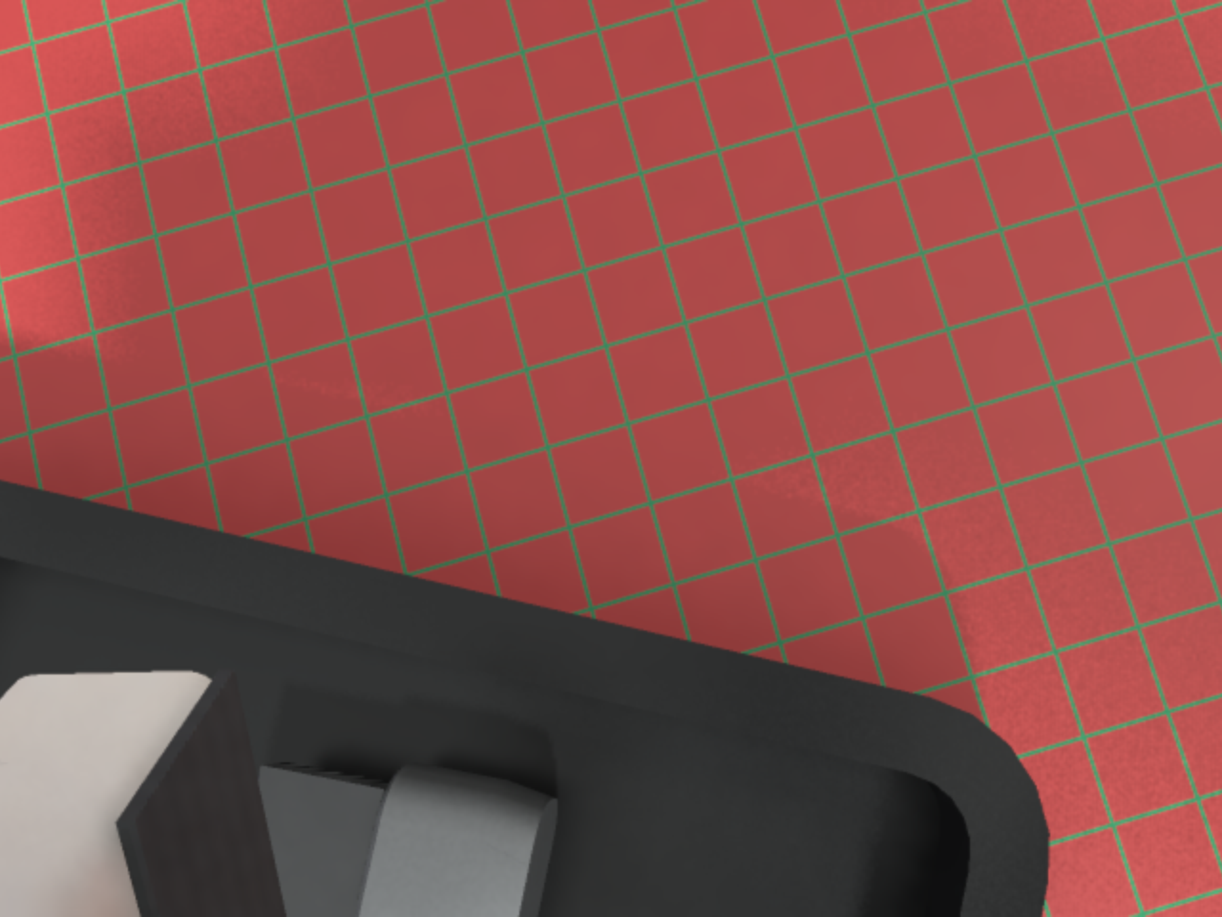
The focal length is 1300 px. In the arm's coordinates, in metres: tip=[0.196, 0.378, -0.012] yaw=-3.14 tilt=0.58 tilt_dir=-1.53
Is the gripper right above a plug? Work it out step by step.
Plug: pixel (407, 843)
Spot straight below the gripper: (869, 758)
Offset right in the image ≈ -0.050 m
Offset up in the image ≈ -0.009 m
Image right, in the arm's axes = (cos(yaw), sin(yaw)) = (cos(-3.14), sin(-3.14)) = (-1.000, -0.002)
Image up, in the arm's axes = (-sin(yaw), cos(yaw)) = (0.002, -1.000)
Move = offset right × image right + offset up × image up = -0.050 × (-1.000, -0.002) + (-0.009) × (0.002, -1.000) = (0.050, 0.009) m
Goal = tip + move = (0.196, 0.378) + (0.050, 0.009) = (0.246, 0.387) m
Length of the move = √(0.050² + 0.009²) = 0.051 m
Lined up (within 0.02 m)? 0.051 ≥ 0.02, so no
